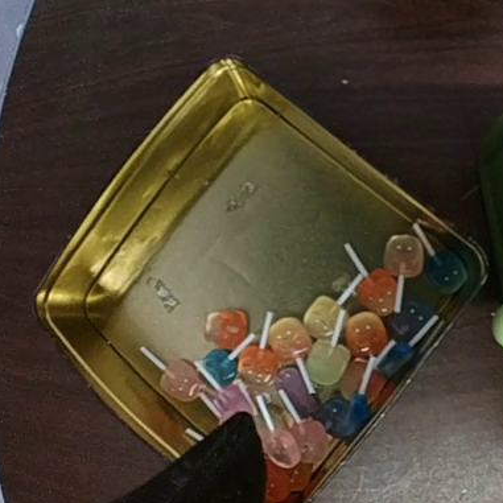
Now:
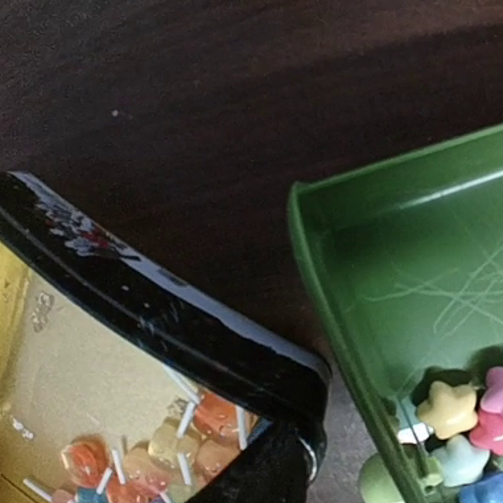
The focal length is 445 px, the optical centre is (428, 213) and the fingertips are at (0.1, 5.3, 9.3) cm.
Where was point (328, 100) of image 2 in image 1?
[484, 106]
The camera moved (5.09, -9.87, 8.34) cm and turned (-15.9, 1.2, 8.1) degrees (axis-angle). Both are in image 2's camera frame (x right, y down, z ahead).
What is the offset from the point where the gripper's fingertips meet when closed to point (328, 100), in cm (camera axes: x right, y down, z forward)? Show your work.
Same point in image 1: (484, 106)
Lens distortion: small
Without the rotation = (484, 106) rotated by (15.9, -1.2, -8.1) degrees = (454, -44)
Disparity in y = -44 - 100 = -144 px
Pixels from centre = -44 - 213 = -257 px
Depth = (focal length × move down - pixels from centre × move ahead) / disparity = (445 × (-9.87) - (-257) × 8.34) / (-144) = (-4392.15 - (-2143.38)) / (-144) = -2248.77 / (-144) = 15.6 cm
Right of the camera ≈ -3.7 cm
Down from the camera ≈ -4.1 cm
From the fingertips = (right, down, depth) - fingertips = (-3.7, -4.1, 15.6) - (0.1, 5.3, 9.3) = (-3.8, -9.4, 6.3) cm
Between the fingers? no
